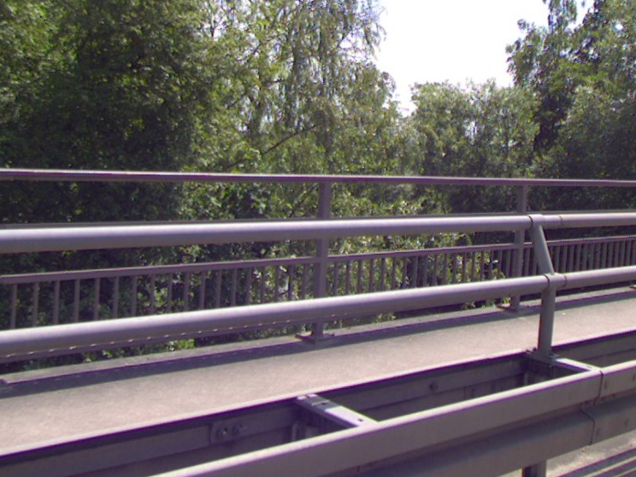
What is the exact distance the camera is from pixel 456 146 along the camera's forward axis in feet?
127

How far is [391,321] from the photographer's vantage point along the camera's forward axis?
11.7 metres

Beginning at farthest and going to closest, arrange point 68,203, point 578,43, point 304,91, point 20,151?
point 578,43 → point 304,91 → point 68,203 → point 20,151

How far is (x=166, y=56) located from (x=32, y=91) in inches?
68.3

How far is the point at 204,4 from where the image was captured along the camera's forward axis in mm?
10752

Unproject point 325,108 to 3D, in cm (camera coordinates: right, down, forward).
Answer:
(13, -212, 1432)

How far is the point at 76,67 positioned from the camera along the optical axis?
9.98 m

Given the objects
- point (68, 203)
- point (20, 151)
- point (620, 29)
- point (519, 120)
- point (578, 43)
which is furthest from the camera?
point (578, 43)

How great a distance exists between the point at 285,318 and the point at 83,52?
441 centimetres

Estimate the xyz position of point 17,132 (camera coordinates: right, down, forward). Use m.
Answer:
(-3.57, -1.22, 10.06)

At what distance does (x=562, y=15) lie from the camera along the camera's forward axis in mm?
47082

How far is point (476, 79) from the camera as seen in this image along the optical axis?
4129cm

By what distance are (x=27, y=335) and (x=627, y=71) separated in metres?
33.8

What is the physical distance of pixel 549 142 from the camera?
45.9m

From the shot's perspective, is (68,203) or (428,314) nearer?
(428,314)

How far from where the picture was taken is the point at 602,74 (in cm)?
4074

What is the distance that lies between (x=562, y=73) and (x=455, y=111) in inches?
244

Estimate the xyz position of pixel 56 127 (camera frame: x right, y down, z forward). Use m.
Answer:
(-3.13, -1.28, 10.14)

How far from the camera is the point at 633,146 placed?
122 ft

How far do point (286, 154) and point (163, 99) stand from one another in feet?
16.9

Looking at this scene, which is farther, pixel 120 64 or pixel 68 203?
pixel 68 203

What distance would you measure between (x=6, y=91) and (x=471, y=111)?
3199 cm

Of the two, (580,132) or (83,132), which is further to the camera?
(580,132)
